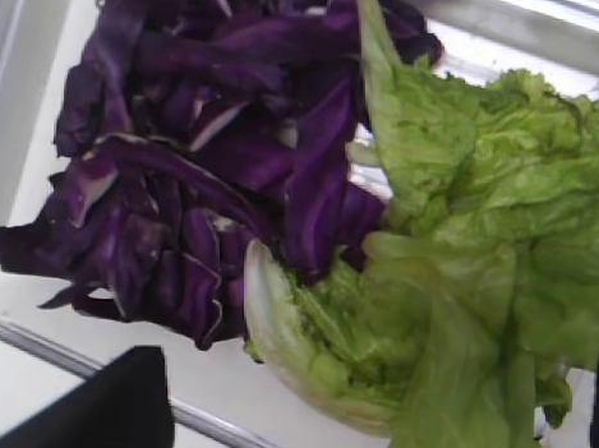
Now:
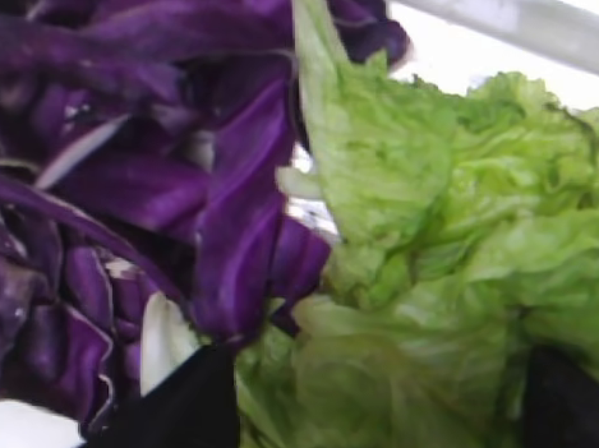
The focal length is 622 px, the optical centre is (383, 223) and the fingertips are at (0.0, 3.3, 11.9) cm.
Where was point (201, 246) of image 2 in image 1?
[288, 203]
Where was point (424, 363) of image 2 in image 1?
[456, 279]
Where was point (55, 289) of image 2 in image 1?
[176, 239]
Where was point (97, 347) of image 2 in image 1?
[209, 281]
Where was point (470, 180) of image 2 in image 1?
[489, 147]
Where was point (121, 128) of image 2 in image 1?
[241, 111]
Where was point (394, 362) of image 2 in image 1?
[434, 278]
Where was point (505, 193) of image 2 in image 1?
[514, 155]
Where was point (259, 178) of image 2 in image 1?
[332, 151]
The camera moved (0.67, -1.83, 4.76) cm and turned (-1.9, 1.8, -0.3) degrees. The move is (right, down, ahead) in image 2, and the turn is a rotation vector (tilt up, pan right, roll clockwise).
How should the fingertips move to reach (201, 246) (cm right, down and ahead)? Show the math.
Same point in image 1: (288, 203)
Lens distortion: small
Corrected for the turn = (288, 203) rotated by (1.9, -1.8, 0.3) degrees = (268, 182)
Disparity in x = 268 − 201 = 67 px
Pixels from centre = 268 − 383 = -115 px
Depth = (focal length × move right − pixels from centre × move ahead) ÷ disparity = (622 × 0.67 − (-115) × 4.76) ÷ 67 = (416.74 − (-547.4)) ÷ 67 = 964.14 ÷ 67 = 14.4 cm
Right of the camera = (x − centre x) × depth ÷ focal length = (201 − 383) × 14.4 ÷ 622 = -4.2 cm
Down from the camera = (y − centre y) × depth ÷ focal length = (246 − 223) × 14.4 ÷ 622 = 0.5 cm
Offset = (right, down, depth) − fingertips = (-4.2, 0.5, 14.4) − (0.0, 3.3, 11.9) = (-4.2, -2.8, 2.5) cm
Between the fingers? no
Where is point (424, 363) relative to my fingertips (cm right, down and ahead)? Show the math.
Same point in image 1: (456, 279)
Lens distortion: small
Corrected for the turn = (456, 279) rotated by (1.9, -1.8, 0.3) degrees = (436, 258)
Disparity in y = 258 − 363 = -105 px
Pixels from centre = 258 − 223 = 35 px
Depth = (focal length × move down − pixels from centre × move ahead) ÷ disparity = (622 × (-1.83) − 35 × 4.76) ÷ (-105) = (-1138.26 − 166.6) ÷ (-105) = -1304.86 ÷ (-105) = 12.4 cm
Right of the camera = (x − centre x) × depth ÷ focal length = (424 − 383) × 12.4 ÷ 622 = 0.8 cm
Down from the camera = (y − centre y) × depth ÷ focal length = (363 − 223) × 12.4 ÷ 622 = 2.8 cm
Offset = (right, down, depth) − fingertips = (0.8, 2.8, 12.4) − (0.0, 3.3, 11.9) = (0.8, -0.5, 0.5) cm
Between the fingers? maybe
